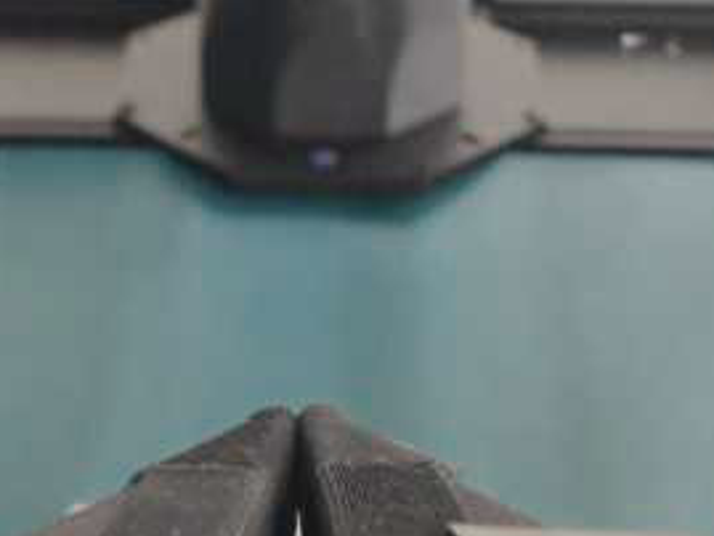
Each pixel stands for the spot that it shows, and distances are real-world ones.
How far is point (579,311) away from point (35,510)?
23.7 centimeters
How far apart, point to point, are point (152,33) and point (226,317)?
24.9 centimeters
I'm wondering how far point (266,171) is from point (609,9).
27.4 centimeters
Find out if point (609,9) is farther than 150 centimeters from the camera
nope
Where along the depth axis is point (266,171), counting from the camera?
74.8 centimeters
